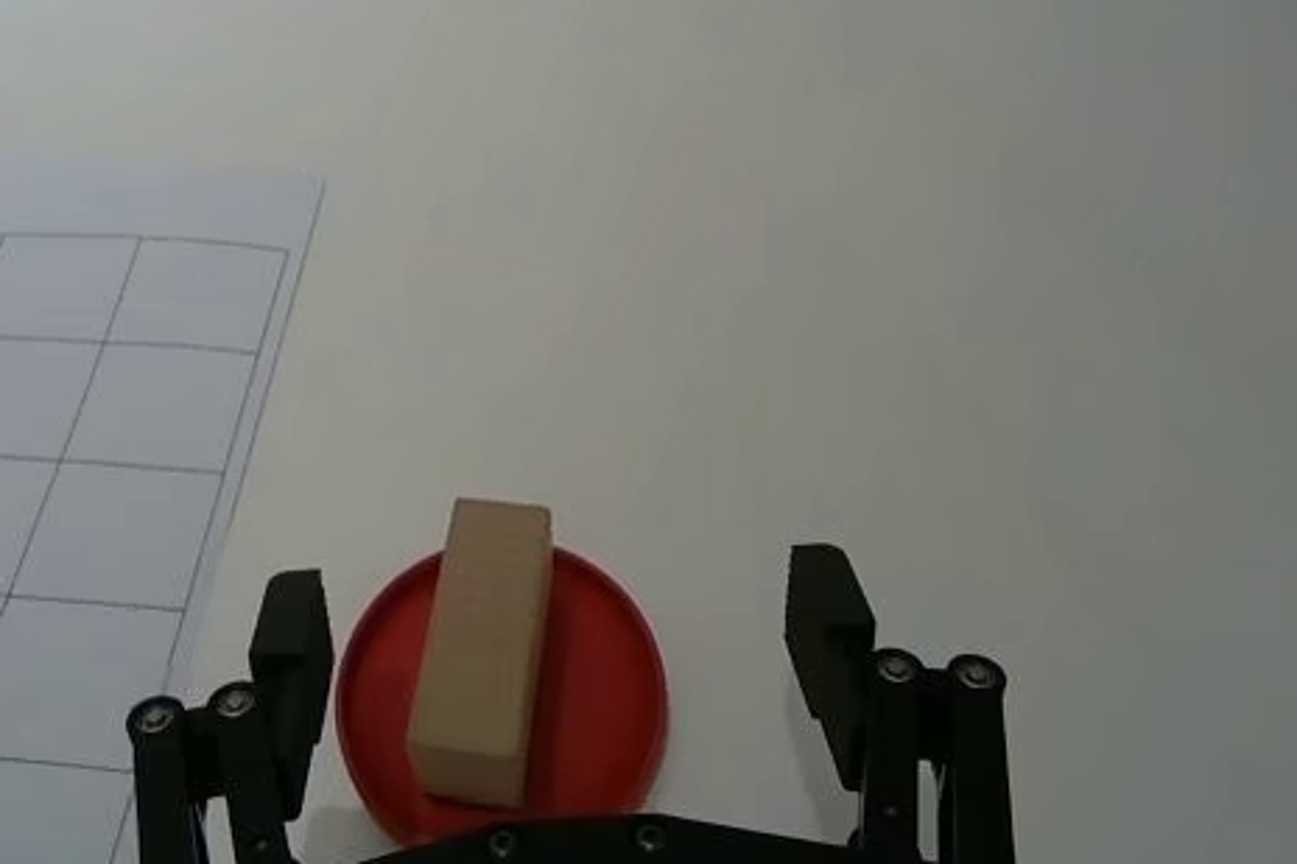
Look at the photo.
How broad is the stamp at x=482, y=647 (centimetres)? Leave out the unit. 2.1
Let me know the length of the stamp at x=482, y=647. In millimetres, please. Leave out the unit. 54
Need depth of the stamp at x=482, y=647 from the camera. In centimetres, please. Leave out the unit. 19.6
